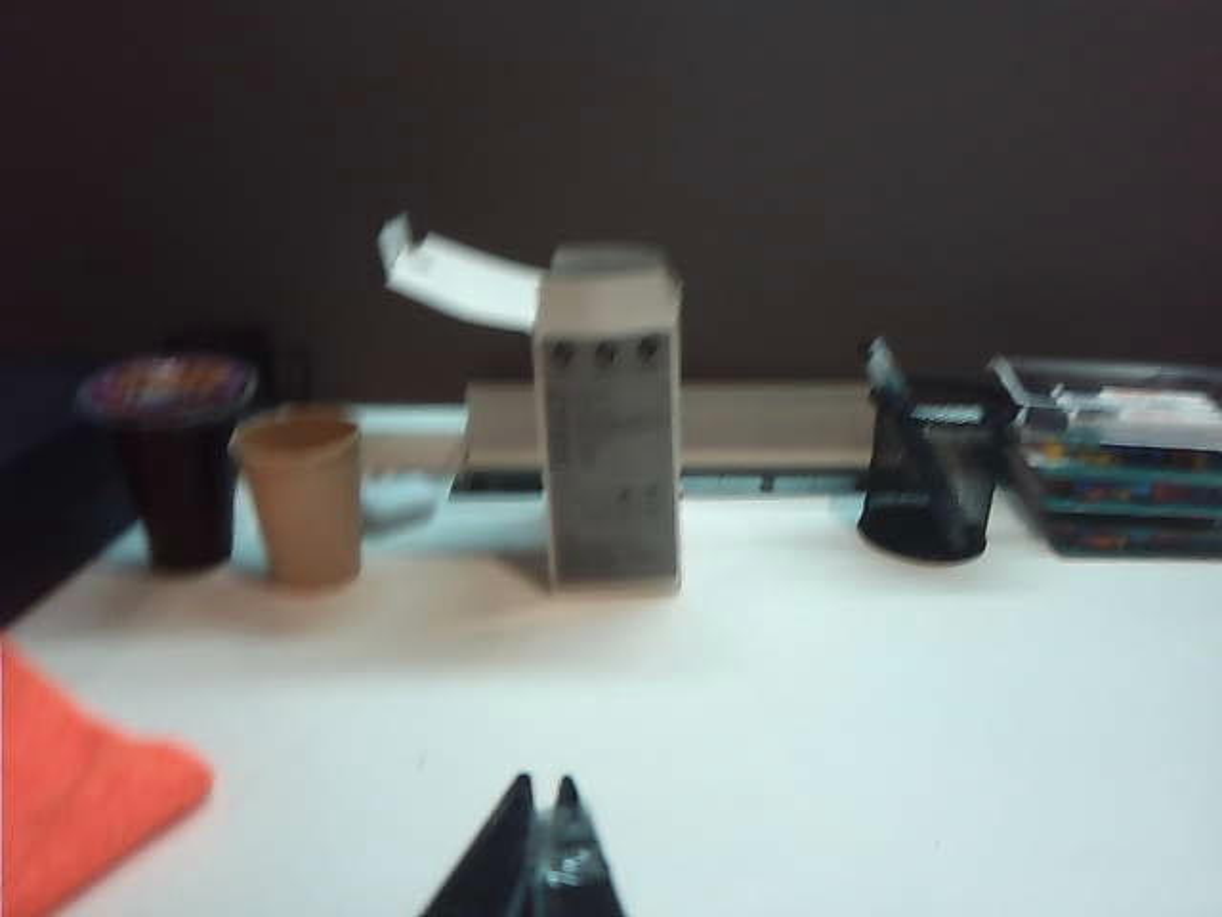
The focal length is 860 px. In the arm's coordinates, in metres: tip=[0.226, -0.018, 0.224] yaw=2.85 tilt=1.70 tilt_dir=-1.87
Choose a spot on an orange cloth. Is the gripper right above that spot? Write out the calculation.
Orange cloth: at (90, 791)
Going straight down, the gripper lands: below the image
Offset right in the image ≈ -0.216 m
Offset up in the image ≈ 0.206 m
Image right, in the arm's axes = (cos(yaw), sin(yaw)) = (cos(2.85), sin(2.85)) = (-0.958, 0.287)
Image up, in the arm's axes = (-sin(yaw), cos(yaw)) = (-0.287, -0.958)
Move = offset right × image right + offset up × image up = -0.216 × (-0.958, 0.287) + 0.206 × (-0.287, -0.958) = (0.148, -0.259) m
New position = tip + move = (0.226, -0.018) + (0.148, -0.259) = (0.374, -0.277) m
Length of the move = √(0.148² + (-0.259)²) = 0.298 m
Lined up (within 0.02 m)? 0.298 ≥ 0.02, so no
